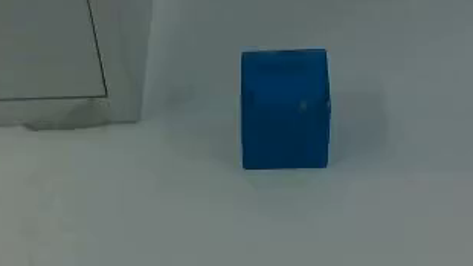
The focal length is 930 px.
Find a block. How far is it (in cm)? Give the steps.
Pixel: (286, 107)
Edge pixels: (284, 50), (287, 169)
Apparent size = √((287 − 284)² + (169 − 50)²) = 119 px
True size ≈ 6.8 cm
Depth = focal length × true size / apparent size = 930 × 6.8 / 119 = 53.1 cm
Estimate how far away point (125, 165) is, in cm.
55.7
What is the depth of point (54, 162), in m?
0.562
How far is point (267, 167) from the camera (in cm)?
54.5
